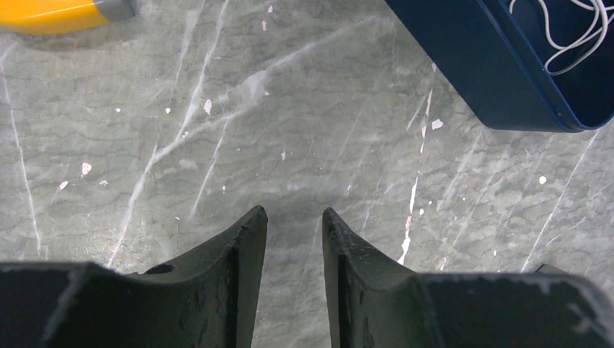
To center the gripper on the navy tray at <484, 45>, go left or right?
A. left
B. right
B
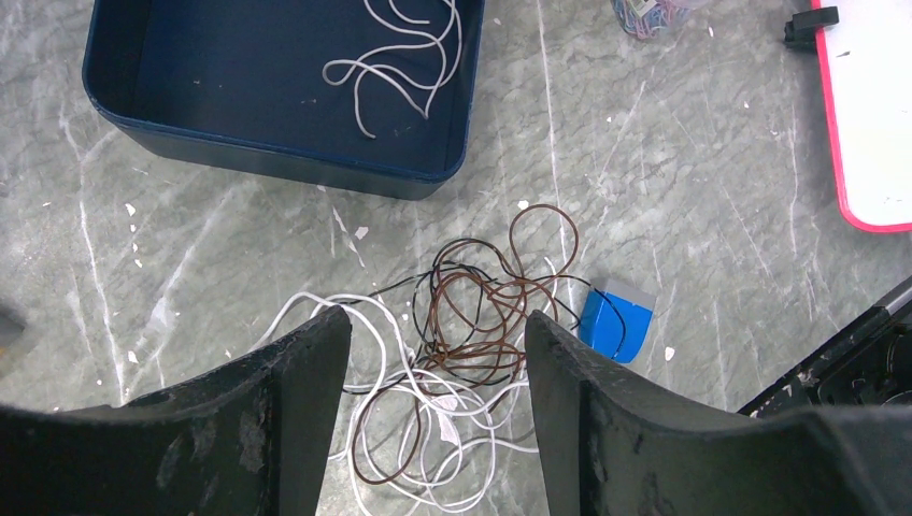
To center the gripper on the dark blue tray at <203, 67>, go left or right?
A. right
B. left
B
